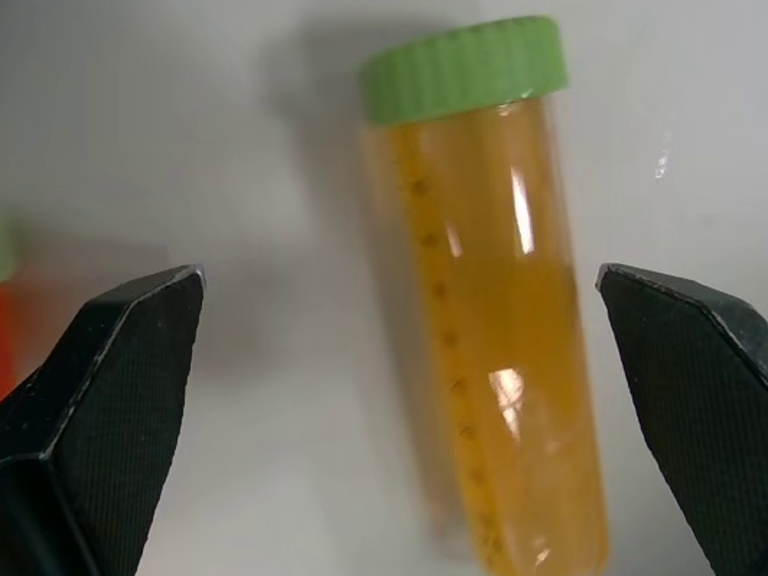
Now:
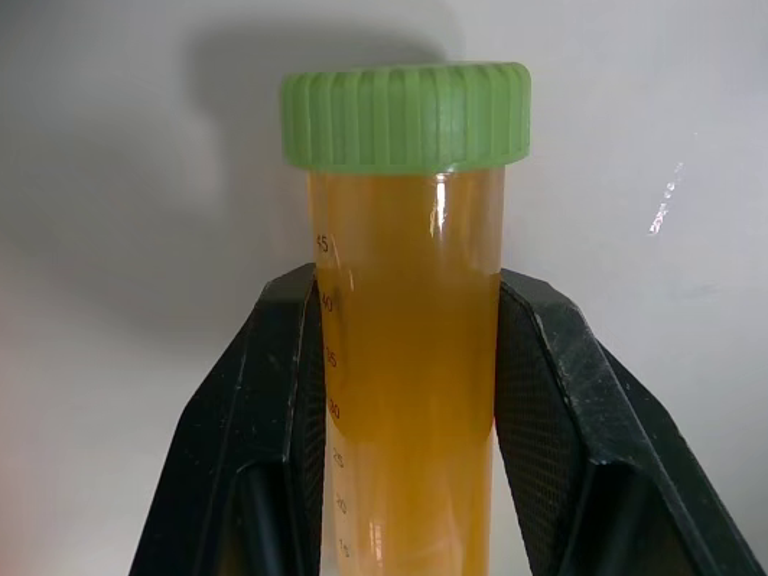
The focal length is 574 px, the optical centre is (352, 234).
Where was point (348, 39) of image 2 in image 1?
[372, 38]
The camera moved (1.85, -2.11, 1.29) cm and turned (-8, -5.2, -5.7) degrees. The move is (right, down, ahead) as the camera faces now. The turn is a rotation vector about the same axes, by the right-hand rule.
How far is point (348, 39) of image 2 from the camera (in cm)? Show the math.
In image 1: (372, 38)
Lens distortion: small
Corrected for the turn = (372, 38) rotated by (8, 5.2, 5.7) degrees = (452, -53)
Shift in x = 452 - 348 = 104 px
Pixels from centre = 452 - 352 = 100 px
Depth = (focal length · move right - pixels from centre · move ahead) / shift = (574 · 1.85 - 100 · 1.29) / 104 = (1061.9 - 129) / 104 = 932.9 / 104 = 9.0 cm
